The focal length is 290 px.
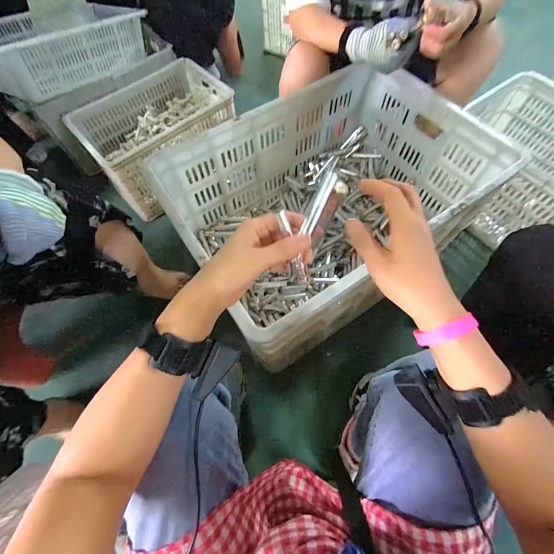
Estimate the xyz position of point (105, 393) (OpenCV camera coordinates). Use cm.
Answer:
(-16.3, 11.0, 27.7)

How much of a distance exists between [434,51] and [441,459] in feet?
2.096

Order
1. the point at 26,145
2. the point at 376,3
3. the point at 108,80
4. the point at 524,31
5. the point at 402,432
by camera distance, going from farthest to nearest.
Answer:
the point at 524,31 → the point at 26,145 → the point at 108,80 → the point at 376,3 → the point at 402,432

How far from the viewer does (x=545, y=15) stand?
4.439 ft

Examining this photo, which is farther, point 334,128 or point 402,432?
point 334,128

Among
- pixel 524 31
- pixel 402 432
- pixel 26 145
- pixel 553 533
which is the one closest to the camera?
pixel 553 533

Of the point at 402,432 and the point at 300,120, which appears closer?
the point at 402,432

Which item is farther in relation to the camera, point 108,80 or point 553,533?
point 108,80

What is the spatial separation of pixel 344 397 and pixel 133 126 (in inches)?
44.30

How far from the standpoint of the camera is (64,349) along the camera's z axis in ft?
2.757

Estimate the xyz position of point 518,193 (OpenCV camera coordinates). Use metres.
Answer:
(0.656, -0.226, 0.792)

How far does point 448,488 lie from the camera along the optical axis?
0.306m

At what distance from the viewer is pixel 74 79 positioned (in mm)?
854

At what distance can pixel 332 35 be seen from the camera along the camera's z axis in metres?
0.705

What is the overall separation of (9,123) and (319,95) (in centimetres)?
110.7

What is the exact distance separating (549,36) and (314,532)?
2.045 metres

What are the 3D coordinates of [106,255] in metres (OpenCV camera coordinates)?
(-0.343, -0.042, 0.588)

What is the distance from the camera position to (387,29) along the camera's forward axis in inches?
21.57

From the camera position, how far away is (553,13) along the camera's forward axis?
1.360 m

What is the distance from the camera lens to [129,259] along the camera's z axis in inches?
26.98

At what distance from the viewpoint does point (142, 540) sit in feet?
1.011

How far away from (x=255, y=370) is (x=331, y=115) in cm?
72.9

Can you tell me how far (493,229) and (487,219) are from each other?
3.4 cm
